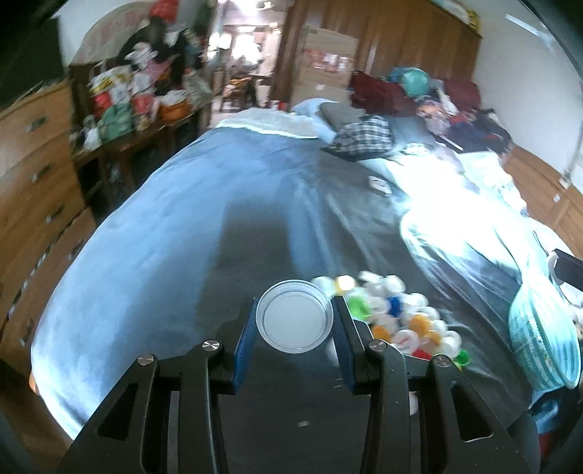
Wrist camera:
Question: Work out which of the blue bed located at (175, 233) and the wide white lid is closer to the camera.
Options: the wide white lid | the blue bed
Answer: the wide white lid

Question: Before the grasp: does the wide white lid fit within a 6 cm grip aperture?
Options: No | Yes
Answer: Yes

